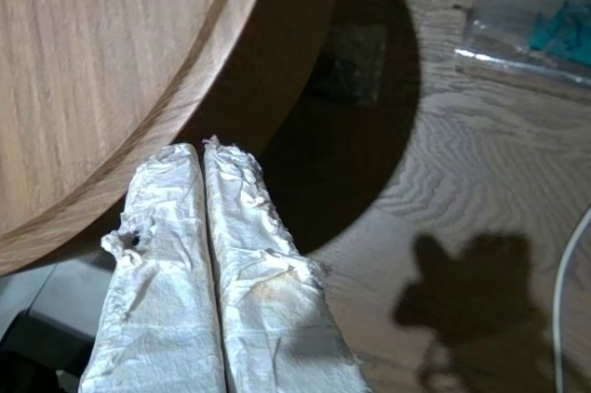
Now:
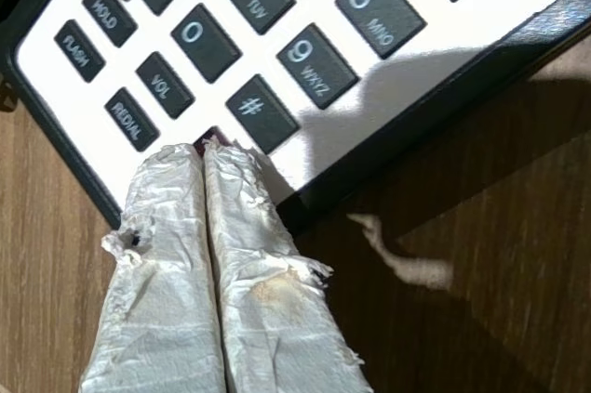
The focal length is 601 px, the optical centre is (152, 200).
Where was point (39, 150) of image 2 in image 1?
out of view
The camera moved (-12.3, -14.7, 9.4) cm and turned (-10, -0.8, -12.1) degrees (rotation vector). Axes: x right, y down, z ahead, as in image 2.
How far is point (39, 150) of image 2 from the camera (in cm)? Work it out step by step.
Same point in image 1: out of view, so can't triangulate
Depth ≈ 20.1 cm
